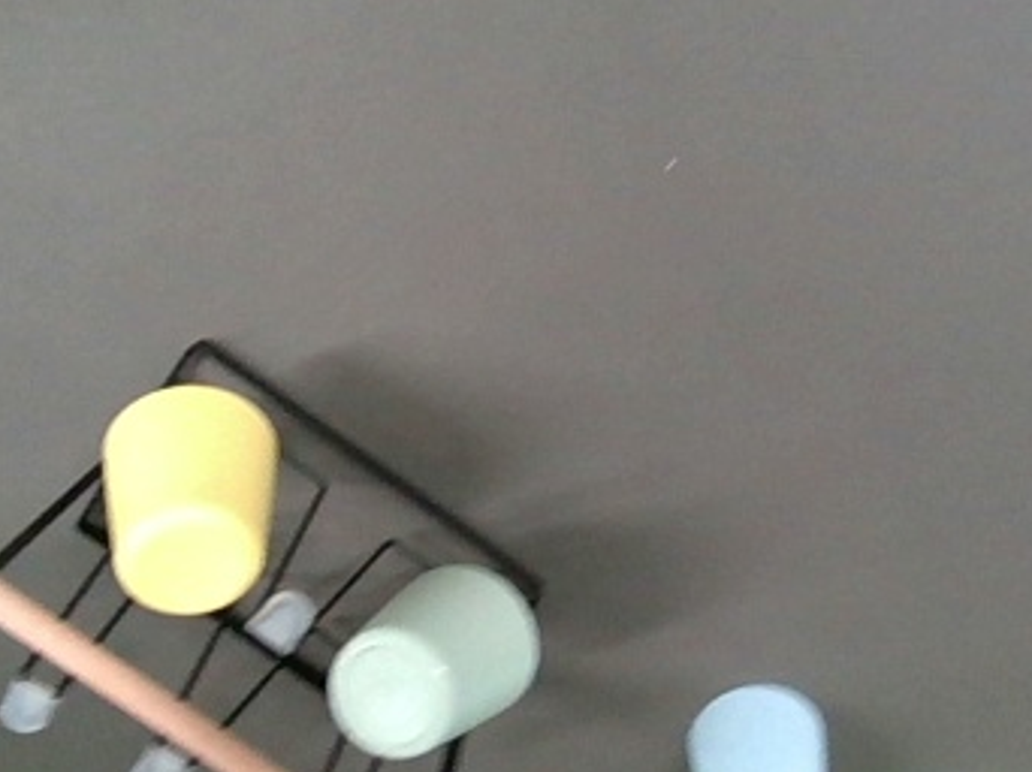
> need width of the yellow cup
The width across the yellow cup works out to 7 cm.
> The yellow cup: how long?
At full length, the yellow cup measures close to 10 cm.
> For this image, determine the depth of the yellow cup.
Along the camera's viewing axis, the yellow cup is 48 cm out.
